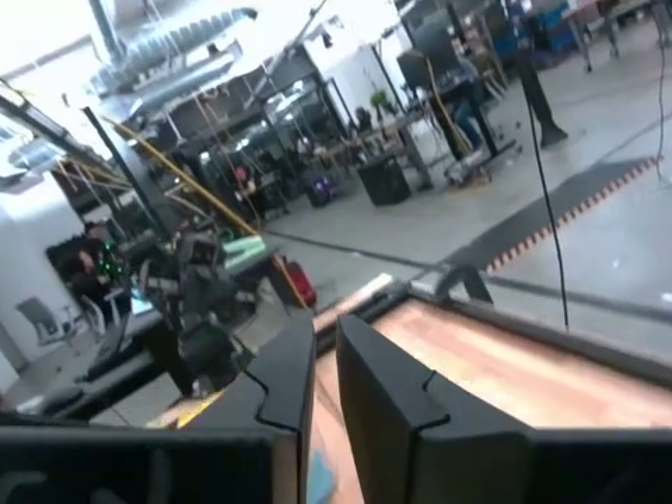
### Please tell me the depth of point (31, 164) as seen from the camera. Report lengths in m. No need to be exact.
4.8

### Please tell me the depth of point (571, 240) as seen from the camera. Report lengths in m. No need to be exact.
2.8

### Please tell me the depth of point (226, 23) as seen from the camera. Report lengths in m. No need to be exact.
4.9

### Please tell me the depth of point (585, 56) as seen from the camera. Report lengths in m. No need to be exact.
5.9

